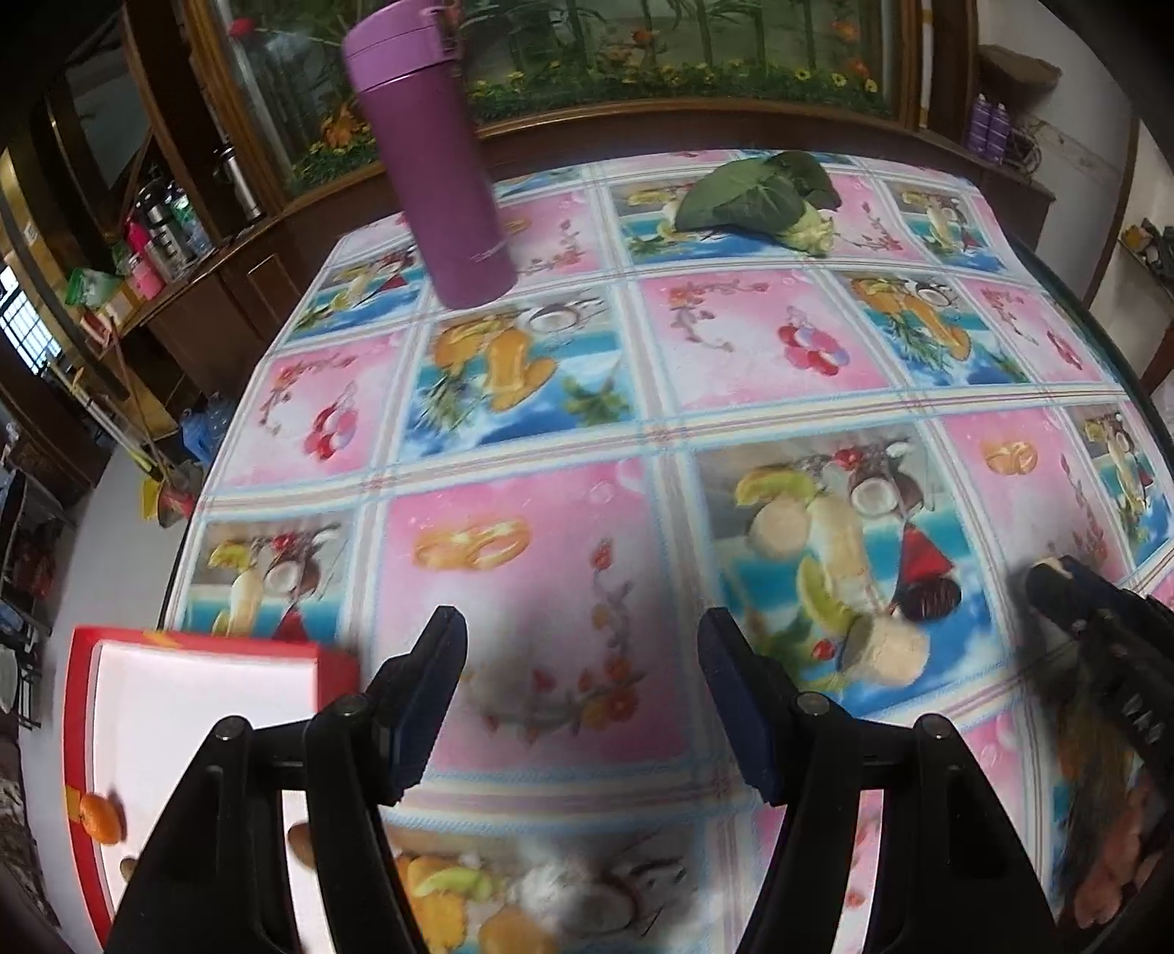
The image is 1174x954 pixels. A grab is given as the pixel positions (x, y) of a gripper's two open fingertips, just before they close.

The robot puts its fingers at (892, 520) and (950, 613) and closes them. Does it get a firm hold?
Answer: No

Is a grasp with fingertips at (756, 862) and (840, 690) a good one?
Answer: No

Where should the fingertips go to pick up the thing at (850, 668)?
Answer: [[854, 602], [897, 717]]

